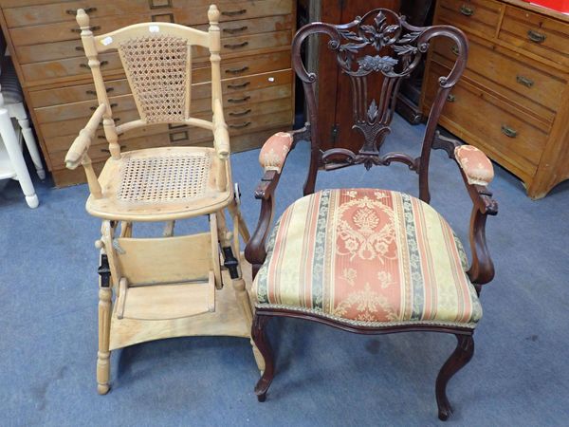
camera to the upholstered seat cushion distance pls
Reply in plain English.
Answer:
That's 172 cm.
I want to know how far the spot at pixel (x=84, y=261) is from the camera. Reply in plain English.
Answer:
About 237 cm from the camera.
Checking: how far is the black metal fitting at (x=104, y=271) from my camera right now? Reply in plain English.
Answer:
185 cm, roughly.
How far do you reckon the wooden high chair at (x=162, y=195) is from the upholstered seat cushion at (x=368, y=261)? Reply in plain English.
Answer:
Roughly 59 cm.
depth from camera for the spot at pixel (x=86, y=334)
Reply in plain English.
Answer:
211 cm from the camera.
